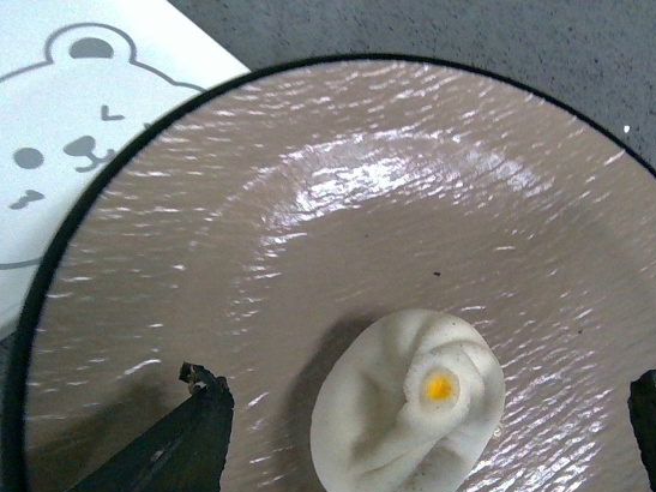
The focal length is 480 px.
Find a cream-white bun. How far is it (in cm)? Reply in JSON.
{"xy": [408, 414], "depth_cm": 11.0}
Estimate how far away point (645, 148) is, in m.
0.257
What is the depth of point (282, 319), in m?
0.141
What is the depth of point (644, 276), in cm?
16.6
